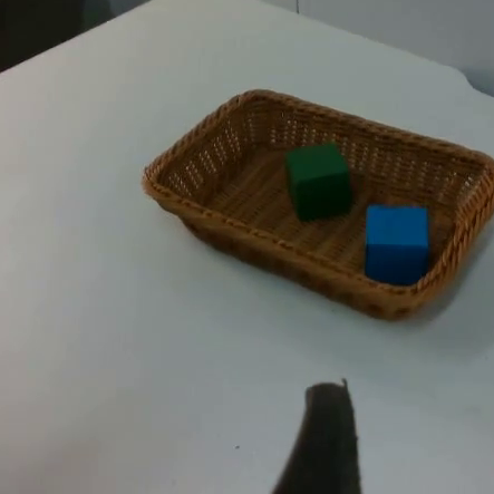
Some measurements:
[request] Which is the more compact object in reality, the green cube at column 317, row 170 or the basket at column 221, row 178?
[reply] green cube
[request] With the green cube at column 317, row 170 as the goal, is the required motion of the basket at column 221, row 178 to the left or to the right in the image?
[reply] right
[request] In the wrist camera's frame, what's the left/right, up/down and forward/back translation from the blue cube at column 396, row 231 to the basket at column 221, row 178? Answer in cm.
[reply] 15.3 left / 5.6 up / 14.1 forward
